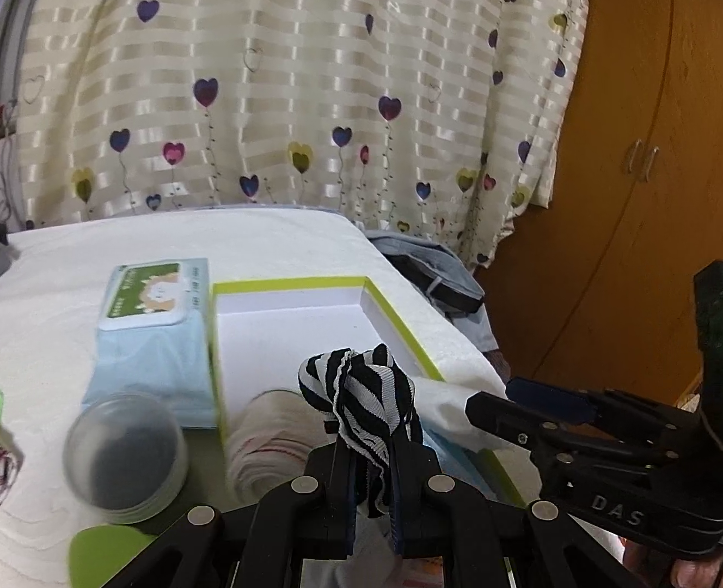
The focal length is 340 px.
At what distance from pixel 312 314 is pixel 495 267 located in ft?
2.907

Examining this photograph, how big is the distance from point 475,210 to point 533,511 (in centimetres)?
99.6

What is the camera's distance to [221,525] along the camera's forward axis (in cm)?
6.0

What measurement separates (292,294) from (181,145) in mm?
504

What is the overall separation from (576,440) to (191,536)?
0.136 meters

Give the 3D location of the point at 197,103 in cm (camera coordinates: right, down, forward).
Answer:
(-33.5, -40.4, 55.4)

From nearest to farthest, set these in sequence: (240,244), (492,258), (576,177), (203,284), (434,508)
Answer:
1. (434,508)
2. (203,284)
3. (240,244)
4. (576,177)
5. (492,258)

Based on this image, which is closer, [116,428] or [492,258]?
[116,428]

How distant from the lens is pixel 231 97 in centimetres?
53.8

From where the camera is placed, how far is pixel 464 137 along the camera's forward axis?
81.7 cm

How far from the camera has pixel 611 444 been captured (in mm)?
97

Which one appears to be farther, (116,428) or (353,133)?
(353,133)

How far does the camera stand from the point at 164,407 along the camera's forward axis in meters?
0.139

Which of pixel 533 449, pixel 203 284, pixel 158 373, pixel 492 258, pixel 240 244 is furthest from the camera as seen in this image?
pixel 492 258

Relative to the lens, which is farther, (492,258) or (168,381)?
(492,258)

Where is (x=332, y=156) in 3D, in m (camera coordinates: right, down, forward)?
(-0.066, -0.311, 0.713)

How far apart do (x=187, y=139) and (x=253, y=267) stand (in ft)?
1.392

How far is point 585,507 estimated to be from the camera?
77 millimetres

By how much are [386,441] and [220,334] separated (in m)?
0.222

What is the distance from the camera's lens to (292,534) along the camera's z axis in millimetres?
57

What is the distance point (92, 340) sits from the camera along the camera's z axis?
230 mm

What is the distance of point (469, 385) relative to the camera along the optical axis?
0.281m

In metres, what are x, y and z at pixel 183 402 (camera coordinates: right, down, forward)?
(-0.105, 0.061, 0.169)
